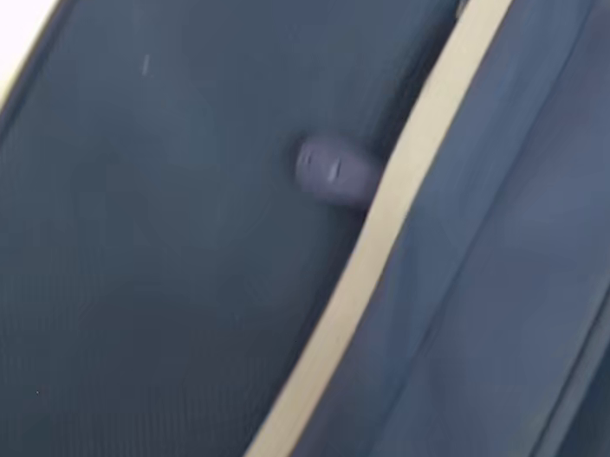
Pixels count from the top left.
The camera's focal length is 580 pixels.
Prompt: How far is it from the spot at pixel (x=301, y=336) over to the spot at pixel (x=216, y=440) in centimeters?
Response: 3.2cm

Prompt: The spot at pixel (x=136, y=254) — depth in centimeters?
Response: 15.4cm

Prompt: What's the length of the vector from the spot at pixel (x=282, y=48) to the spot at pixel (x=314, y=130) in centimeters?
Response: 2.3cm

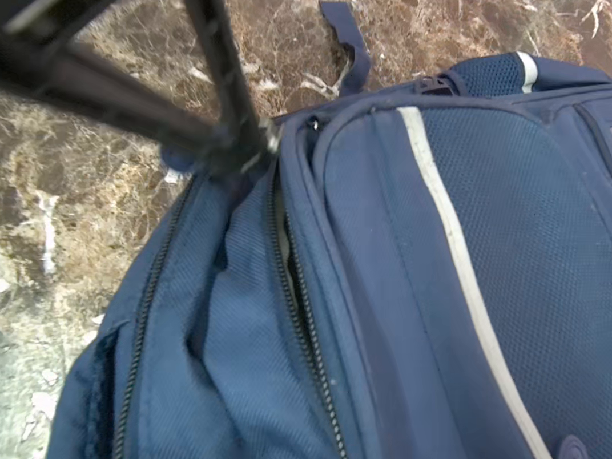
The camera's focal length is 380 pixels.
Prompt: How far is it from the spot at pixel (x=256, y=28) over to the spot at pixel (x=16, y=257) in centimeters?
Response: 20.8cm

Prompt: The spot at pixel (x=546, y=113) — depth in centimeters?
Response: 20.6cm

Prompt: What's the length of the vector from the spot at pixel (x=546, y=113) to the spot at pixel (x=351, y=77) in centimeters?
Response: 14.5cm

